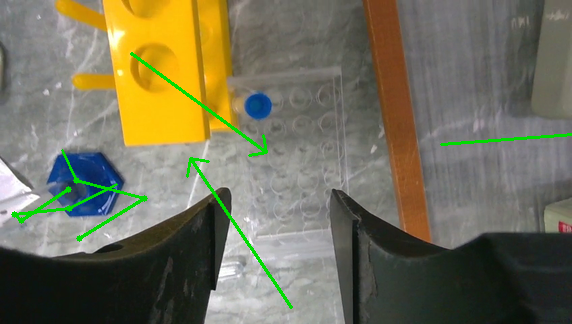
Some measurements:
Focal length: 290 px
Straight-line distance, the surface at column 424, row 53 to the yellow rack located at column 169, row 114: 190 millimetres.
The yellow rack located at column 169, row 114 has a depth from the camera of 135 millimetres.
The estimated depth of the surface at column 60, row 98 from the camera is 219 millimetres.
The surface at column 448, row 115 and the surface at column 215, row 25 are 188 millimetres apart.
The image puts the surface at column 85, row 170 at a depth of 223 millimetres.
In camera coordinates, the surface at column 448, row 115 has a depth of 232 millimetres.
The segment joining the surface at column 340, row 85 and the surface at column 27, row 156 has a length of 250 millimetres.
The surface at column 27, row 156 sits 226 millimetres from the camera.
